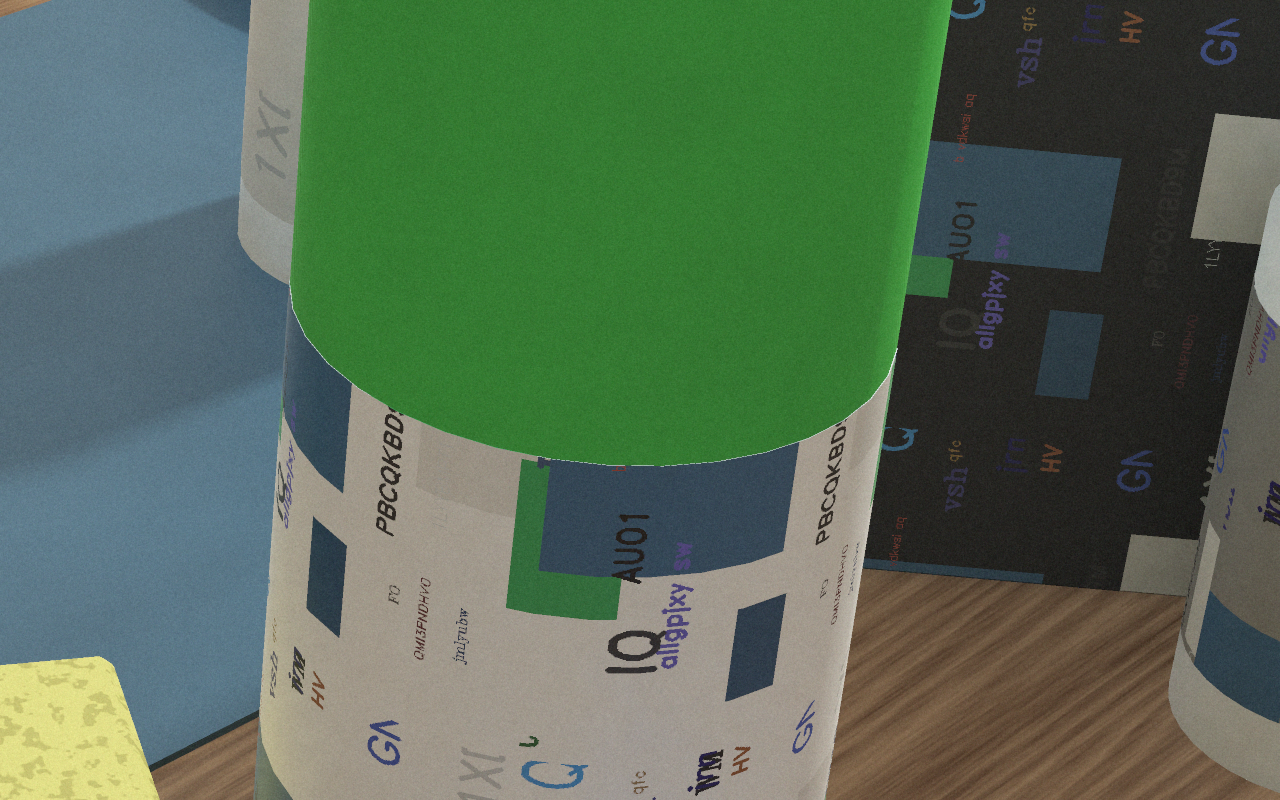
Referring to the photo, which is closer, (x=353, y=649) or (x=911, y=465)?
(x=353, y=649)

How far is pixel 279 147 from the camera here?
0.872m

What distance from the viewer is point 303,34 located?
855 mm

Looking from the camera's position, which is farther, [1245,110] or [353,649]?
[1245,110]

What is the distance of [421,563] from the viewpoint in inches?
22.03

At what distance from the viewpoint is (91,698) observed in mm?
687

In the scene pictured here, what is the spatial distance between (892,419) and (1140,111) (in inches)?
3.19

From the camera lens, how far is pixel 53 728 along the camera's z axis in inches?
26.73

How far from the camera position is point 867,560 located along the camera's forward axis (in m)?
0.810

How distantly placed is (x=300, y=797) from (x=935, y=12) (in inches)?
6.06

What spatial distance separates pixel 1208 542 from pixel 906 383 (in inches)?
2.69

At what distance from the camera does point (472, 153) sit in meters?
0.526

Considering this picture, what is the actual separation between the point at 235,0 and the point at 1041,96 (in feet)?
1.009

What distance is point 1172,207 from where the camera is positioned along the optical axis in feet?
2.522

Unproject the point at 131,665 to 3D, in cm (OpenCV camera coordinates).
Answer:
(-9.6, 5.0, 75.7)

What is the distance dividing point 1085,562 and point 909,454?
44 mm

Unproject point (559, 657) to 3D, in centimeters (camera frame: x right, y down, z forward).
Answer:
(-1.1, 3.6, 56.1)

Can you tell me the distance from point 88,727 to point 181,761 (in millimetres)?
58

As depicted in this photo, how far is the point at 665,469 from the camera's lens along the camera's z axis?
54.6cm

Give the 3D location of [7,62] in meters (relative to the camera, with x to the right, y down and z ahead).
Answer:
(-0.151, -0.081, 0.963)

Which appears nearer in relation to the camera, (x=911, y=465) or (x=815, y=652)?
(x=815, y=652)
